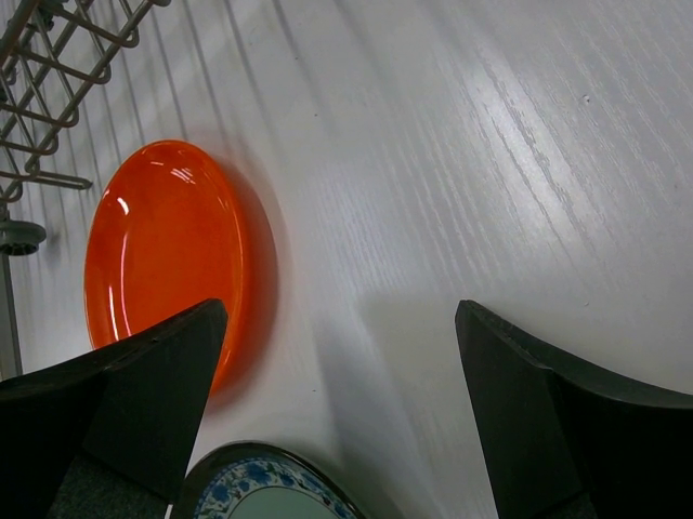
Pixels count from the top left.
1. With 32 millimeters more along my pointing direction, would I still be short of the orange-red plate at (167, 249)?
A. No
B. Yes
B
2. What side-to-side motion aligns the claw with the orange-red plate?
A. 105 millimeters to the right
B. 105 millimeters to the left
B
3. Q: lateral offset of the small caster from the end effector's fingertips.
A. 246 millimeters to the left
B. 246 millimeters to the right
A
